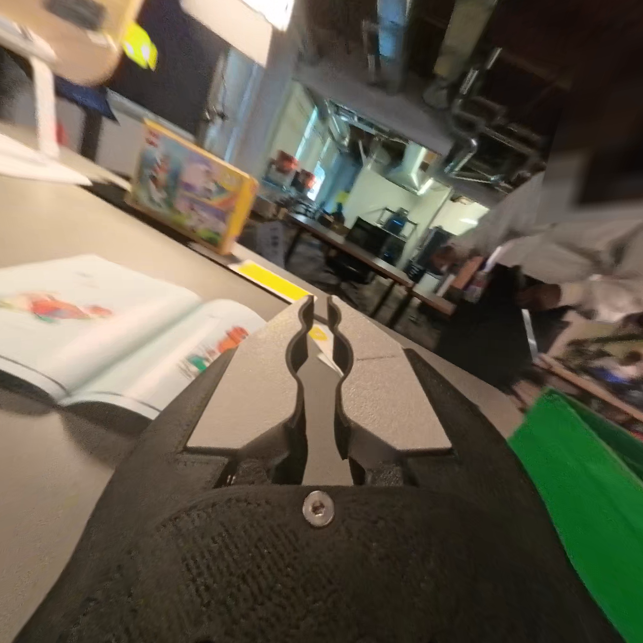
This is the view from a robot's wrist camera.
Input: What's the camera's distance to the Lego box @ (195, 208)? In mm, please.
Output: 468 millimetres
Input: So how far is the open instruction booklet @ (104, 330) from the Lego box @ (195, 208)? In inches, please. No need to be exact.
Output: 13 inches
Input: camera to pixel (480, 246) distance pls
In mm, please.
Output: 938 millimetres
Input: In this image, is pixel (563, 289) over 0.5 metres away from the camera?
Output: Yes
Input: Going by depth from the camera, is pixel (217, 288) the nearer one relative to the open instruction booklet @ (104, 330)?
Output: No
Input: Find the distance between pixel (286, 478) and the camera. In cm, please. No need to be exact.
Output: 18 centimetres
